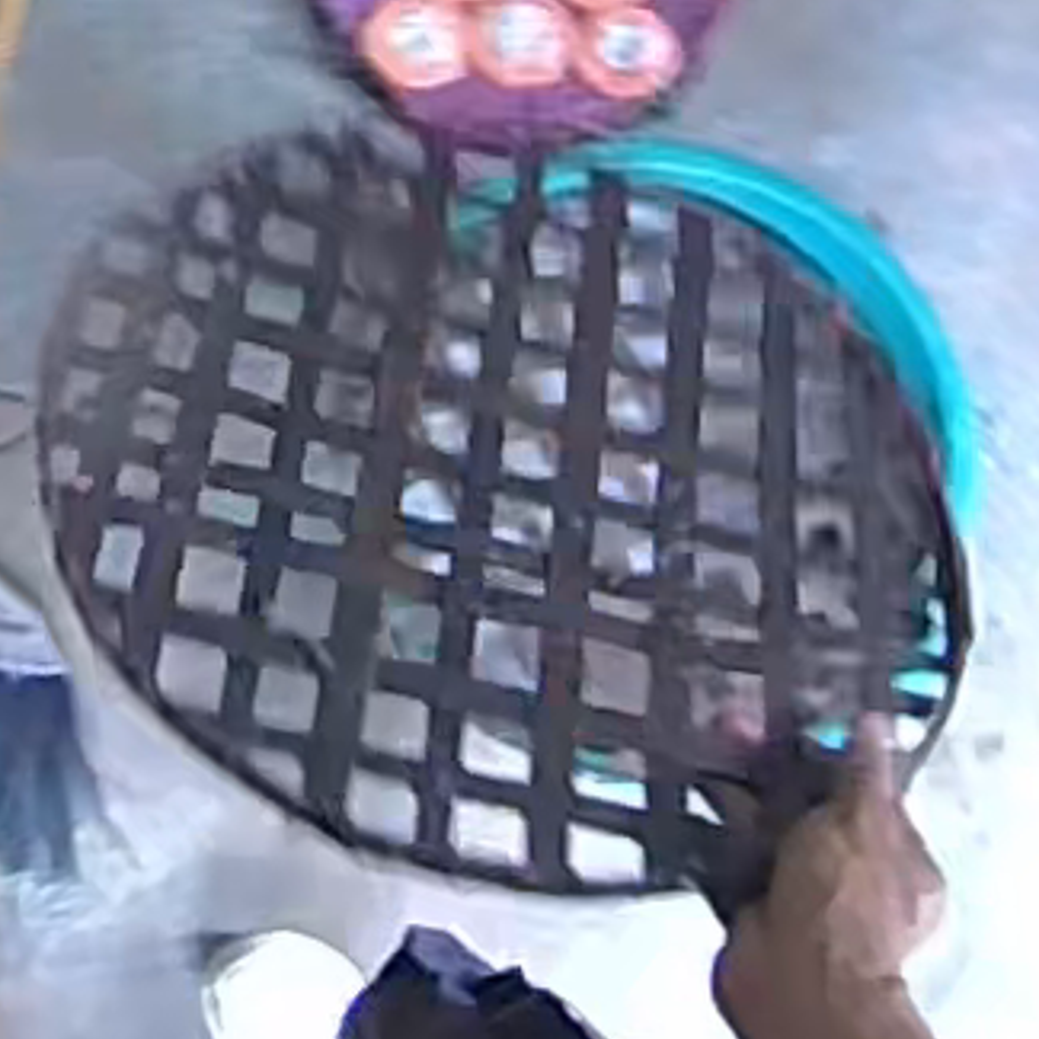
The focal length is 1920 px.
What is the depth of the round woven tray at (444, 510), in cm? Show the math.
Edges: (40, 510), (959, 510)
True size ~ 37.0 cm
Size in the image = 959 - 40 = 919 px
Depth = focal length * true size / size in the image = 1920 * 37.0 / 919 = 77.3 cm
